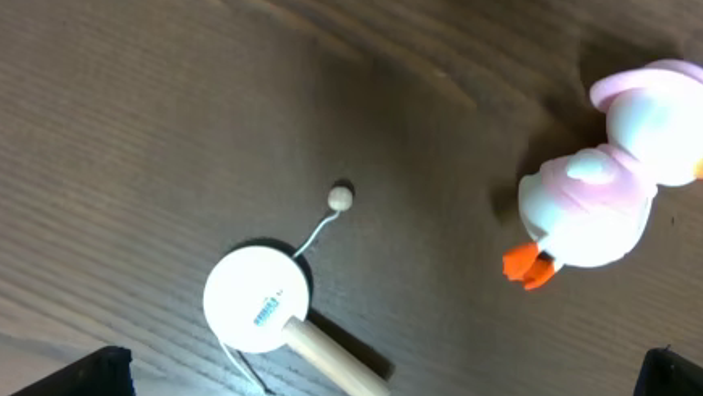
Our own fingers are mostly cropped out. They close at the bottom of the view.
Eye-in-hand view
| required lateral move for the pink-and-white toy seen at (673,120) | right |
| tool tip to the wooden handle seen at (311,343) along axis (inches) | 4.7 |
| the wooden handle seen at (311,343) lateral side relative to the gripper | left |
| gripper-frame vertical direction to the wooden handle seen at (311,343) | down |
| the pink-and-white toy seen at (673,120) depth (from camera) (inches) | 8.7 |
